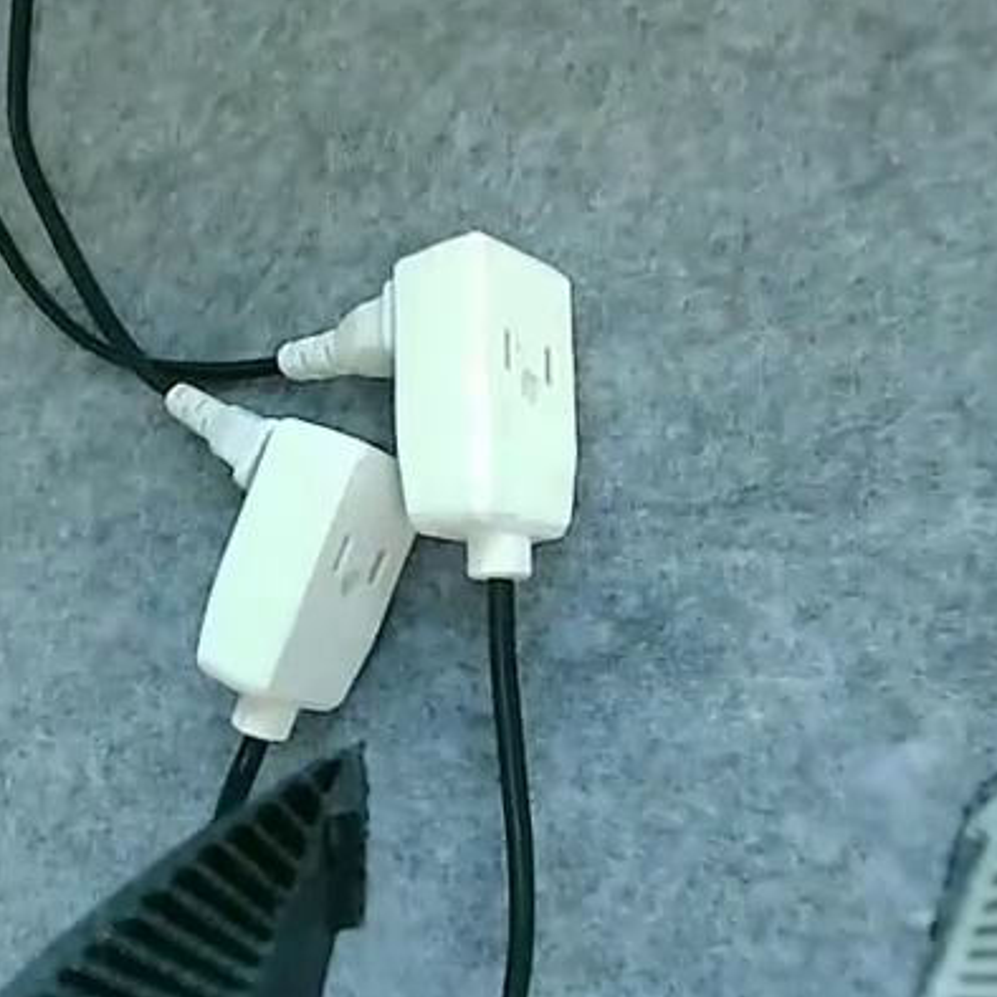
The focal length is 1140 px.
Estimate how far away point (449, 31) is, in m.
0.239
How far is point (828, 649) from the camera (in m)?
0.192
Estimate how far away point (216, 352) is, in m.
0.252
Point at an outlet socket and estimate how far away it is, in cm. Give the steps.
Location: (307, 560)
Endpoints: (250, 731), (358, 439)
Span in pixels = √((358 − 250)² + (731 − 439)²) = 311 px
Real span ≈ 5.4 cm
Depth = focal length × real span / span in pixels = 1140 × 5.4 / 311 = 19.8 cm
